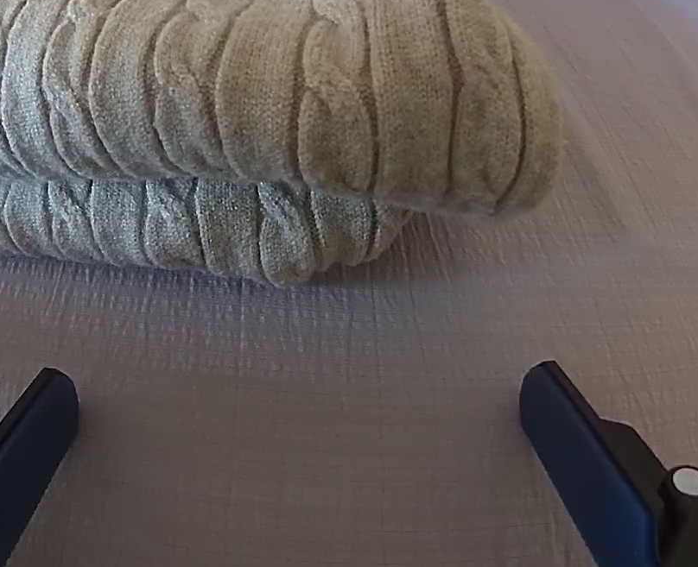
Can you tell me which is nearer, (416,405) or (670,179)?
(416,405)

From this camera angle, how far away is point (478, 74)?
0.077 m

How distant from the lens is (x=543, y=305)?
0.126 metres

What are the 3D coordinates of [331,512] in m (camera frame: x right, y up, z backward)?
(-0.003, -0.045, -0.099)

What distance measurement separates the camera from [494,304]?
4.94 inches

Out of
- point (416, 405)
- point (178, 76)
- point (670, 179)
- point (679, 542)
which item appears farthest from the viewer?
point (670, 179)

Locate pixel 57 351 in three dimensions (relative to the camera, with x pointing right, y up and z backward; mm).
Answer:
(-67, -18, -110)

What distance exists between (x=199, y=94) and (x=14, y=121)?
4.0 cm

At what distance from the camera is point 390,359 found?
0.384 feet

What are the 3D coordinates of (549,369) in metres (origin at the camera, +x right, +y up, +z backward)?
(0.041, -0.018, -0.103)

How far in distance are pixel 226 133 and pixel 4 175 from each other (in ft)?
0.188

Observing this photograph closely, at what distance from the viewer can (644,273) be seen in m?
0.133

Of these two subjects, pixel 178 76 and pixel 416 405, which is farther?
pixel 416 405

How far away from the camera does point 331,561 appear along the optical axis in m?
0.093

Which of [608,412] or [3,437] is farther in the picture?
[608,412]

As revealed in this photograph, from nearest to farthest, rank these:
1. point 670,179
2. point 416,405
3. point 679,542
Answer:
point 679,542
point 416,405
point 670,179

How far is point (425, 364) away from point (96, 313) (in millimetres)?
77

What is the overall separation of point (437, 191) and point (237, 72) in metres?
0.038

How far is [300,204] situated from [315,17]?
0.035m

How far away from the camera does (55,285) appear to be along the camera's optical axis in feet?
0.390

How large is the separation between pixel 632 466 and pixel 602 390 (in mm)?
44

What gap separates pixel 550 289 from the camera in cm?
12.9

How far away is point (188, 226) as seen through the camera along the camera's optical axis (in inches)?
4.00
